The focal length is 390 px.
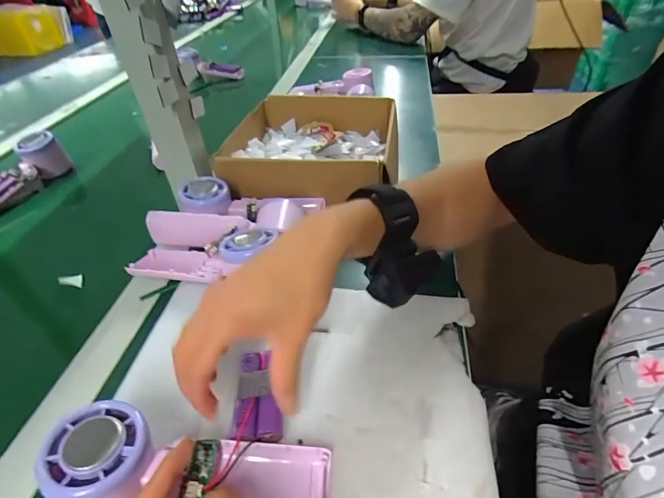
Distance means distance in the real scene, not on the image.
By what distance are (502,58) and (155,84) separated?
1109 millimetres

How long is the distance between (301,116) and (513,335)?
2.292ft

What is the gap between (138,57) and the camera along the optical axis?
36.4 cm

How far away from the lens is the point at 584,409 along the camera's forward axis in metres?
0.336

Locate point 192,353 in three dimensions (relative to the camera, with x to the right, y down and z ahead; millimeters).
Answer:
(-88, 66, 243)

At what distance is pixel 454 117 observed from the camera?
0.848 m

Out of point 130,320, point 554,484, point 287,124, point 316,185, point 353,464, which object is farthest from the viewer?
point 287,124

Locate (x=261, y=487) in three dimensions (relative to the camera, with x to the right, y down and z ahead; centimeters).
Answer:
(-4.5, 15.2, 24.6)

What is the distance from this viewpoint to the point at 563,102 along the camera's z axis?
828mm

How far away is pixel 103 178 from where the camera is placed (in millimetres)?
714

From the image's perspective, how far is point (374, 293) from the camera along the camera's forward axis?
288mm

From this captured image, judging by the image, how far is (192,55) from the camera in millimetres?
906

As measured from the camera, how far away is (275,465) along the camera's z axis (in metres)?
0.253

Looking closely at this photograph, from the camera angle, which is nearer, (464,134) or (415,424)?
(415,424)

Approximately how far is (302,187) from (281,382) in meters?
0.263

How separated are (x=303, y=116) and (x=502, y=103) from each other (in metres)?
0.511

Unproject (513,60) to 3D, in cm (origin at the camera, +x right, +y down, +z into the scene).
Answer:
(55.0, -57.1, 116.8)

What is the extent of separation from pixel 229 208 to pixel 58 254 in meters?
0.520

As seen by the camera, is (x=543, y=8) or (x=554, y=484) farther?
(x=543, y=8)

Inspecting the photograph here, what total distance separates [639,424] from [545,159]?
18.5 centimetres

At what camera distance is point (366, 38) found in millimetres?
1097

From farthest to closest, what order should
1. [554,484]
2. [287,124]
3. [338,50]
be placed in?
[338,50] > [287,124] > [554,484]
